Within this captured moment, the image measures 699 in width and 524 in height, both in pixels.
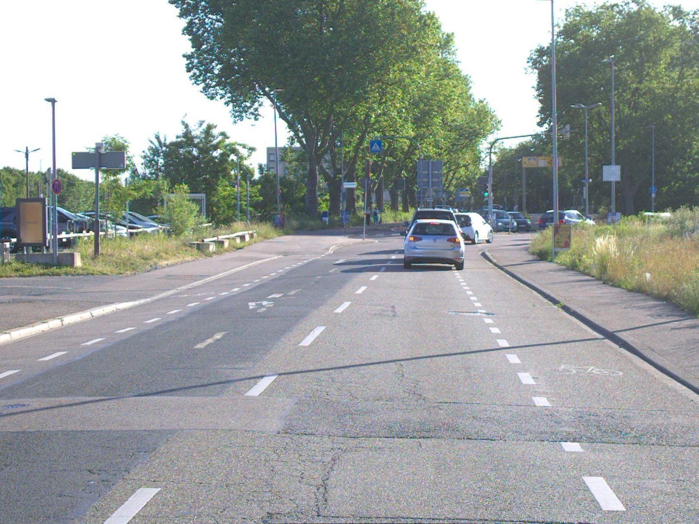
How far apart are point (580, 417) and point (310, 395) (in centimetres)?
231

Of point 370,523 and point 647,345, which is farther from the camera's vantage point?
point 647,345

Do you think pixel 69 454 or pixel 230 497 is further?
pixel 69 454

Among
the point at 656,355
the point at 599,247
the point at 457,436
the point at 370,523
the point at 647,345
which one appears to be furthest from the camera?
the point at 599,247

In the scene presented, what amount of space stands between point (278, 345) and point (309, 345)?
12.9 inches

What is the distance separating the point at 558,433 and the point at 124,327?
10.2 metres

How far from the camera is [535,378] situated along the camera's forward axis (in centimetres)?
1382

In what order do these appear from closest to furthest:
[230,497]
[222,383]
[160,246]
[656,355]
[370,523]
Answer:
[370,523] < [230,497] < [222,383] < [656,355] < [160,246]

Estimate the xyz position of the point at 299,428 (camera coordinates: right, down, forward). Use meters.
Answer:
(-0.34, 1.14, 10.38)

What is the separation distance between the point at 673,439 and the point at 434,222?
107 feet

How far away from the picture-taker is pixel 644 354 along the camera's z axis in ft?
53.7

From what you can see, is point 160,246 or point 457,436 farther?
point 160,246

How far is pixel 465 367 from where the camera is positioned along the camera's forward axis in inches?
569

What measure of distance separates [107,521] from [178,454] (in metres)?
1.98

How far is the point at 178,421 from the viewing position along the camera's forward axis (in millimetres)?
10653

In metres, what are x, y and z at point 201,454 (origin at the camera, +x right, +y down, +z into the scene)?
(-0.92, 1.19, 9.31)

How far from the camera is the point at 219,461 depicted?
898 centimetres

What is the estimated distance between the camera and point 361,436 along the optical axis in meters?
10.1

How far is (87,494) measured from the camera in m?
8.04

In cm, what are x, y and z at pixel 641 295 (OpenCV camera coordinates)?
(497, 56, 2539)

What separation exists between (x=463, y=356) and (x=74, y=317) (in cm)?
906

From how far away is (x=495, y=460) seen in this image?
9174 mm

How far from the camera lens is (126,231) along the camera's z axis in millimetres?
45356
